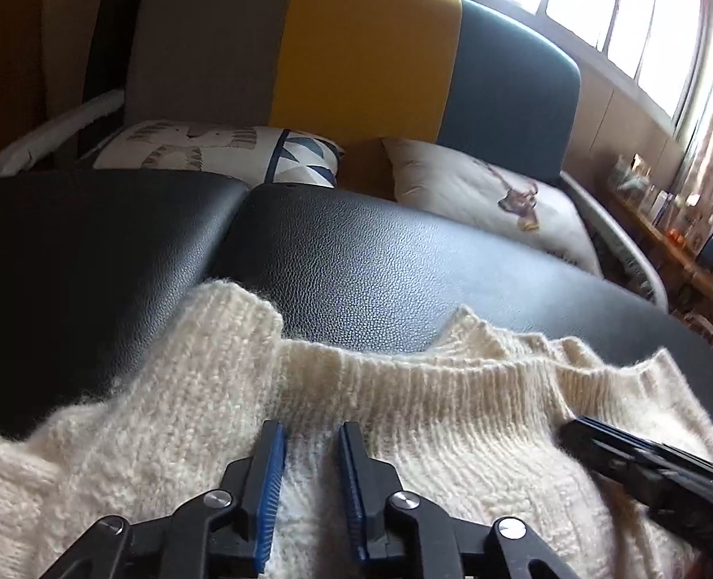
<question>How do the point at [289, 380] and the point at [433, 140] compare, which is closer to the camera?</question>
<answer>The point at [289, 380].</answer>
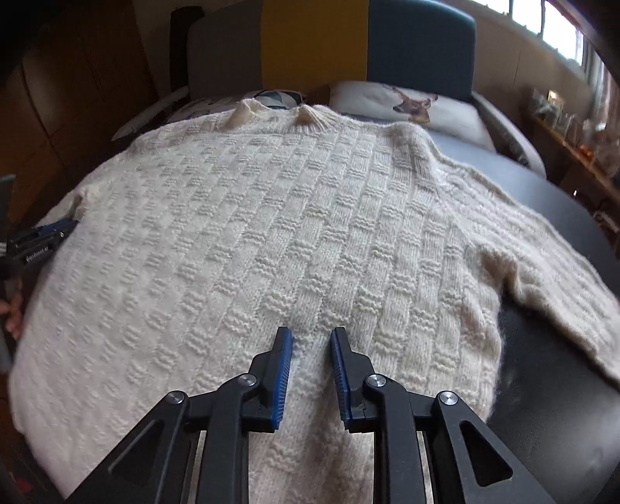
<question>How do the point at [294, 409] and the point at [248, 294] compare, which is closer to the camera?</question>
<answer>The point at [294, 409].</answer>
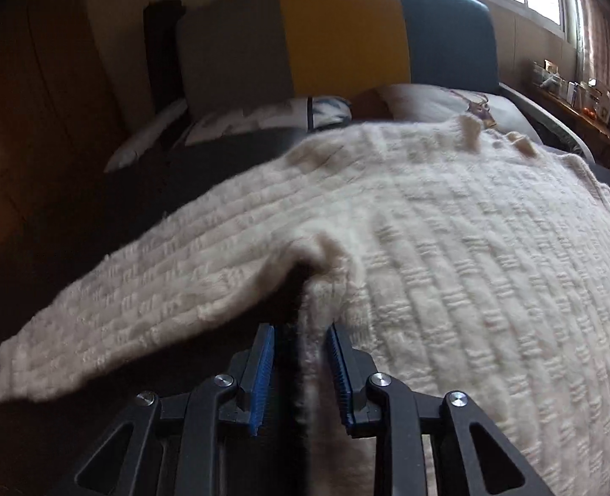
<question>How do the point at [202, 295] and the point at [210, 117] compare, which is closer to the camera?</question>
<answer>The point at [202, 295].</answer>
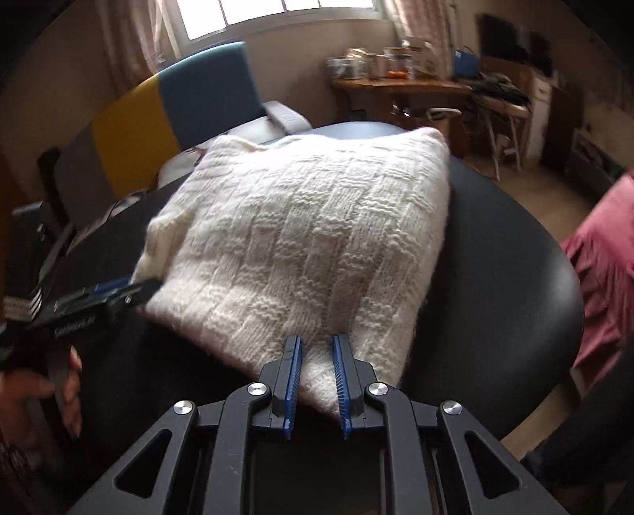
<question>How do the point at [221, 271] and the point at [187, 164] compare, which is closer to the camera?</question>
<answer>The point at [221, 271].</answer>
